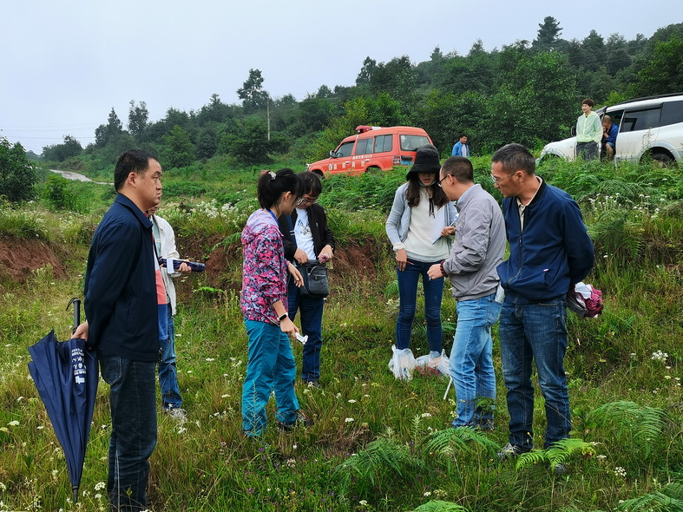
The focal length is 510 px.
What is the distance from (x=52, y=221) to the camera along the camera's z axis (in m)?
10.7

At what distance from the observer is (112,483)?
278cm

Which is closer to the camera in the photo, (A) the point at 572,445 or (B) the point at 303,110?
(A) the point at 572,445

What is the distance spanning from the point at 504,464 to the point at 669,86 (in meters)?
34.7

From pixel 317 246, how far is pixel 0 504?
2.95 m

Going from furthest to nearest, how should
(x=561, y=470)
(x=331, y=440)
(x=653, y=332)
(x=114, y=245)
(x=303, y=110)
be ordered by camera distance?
(x=303, y=110) → (x=653, y=332) → (x=331, y=440) → (x=561, y=470) → (x=114, y=245)

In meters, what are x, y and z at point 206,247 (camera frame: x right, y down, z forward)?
(-2.23, -0.14, 8.31)

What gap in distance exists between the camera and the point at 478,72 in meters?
53.1

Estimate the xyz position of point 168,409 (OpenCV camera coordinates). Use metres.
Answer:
(-1.41, 1.25, 4.14)

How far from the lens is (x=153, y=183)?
279cm

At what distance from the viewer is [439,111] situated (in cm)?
3649

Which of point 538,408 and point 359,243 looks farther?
point 359,243

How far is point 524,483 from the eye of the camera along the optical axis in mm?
2755

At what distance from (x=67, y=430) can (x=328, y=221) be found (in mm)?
6058

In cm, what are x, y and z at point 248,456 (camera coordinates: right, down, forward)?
(-62, 134, 336)

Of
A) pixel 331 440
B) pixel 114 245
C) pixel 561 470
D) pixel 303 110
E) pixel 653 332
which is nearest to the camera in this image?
pixel 114 245

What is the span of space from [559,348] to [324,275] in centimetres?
208

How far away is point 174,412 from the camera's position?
4090 mm

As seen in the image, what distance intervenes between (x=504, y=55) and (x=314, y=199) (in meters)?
53.3

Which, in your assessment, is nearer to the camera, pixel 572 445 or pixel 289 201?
pixel 572 445

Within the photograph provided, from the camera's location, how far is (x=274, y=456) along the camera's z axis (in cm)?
338

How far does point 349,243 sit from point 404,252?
3.57m

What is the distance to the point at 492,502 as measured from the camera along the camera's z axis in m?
2.60
